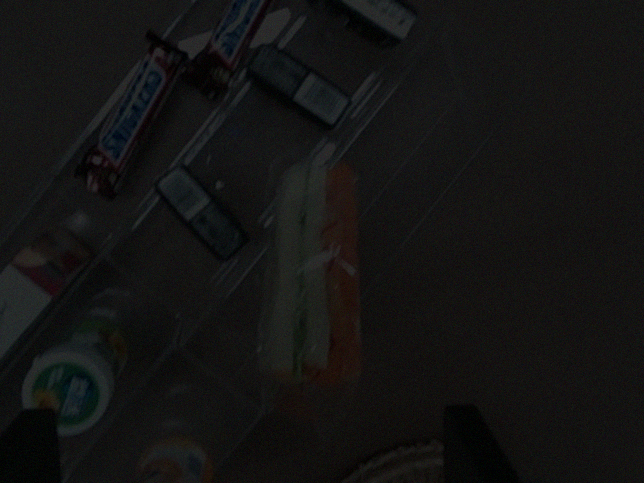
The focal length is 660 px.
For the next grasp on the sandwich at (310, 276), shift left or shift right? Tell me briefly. It's right for the sandwich at (310, 276).
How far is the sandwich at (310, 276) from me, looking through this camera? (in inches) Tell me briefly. Estimated at 14.8 inches.
